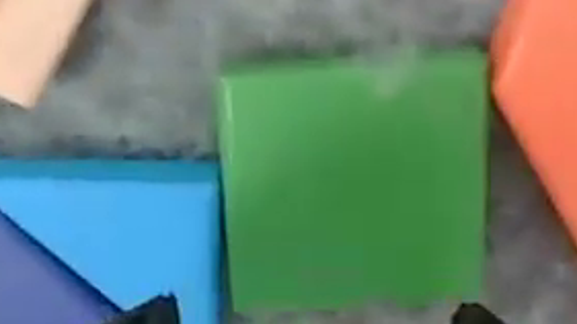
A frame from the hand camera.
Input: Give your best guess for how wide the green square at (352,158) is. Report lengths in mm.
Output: 35 mm.
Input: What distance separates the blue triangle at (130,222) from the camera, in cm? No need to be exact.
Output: 13 cm.
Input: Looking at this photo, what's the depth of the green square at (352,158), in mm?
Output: 123 mm.
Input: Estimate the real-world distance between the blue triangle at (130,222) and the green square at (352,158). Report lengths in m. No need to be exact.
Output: 0.03 m.
